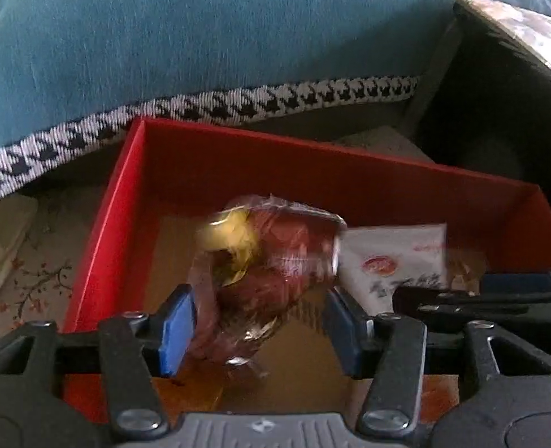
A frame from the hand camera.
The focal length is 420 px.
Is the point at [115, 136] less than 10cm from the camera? nope
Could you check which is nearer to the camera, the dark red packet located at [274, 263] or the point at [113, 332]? the point at [113, 332]
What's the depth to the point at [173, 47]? 20.9cm
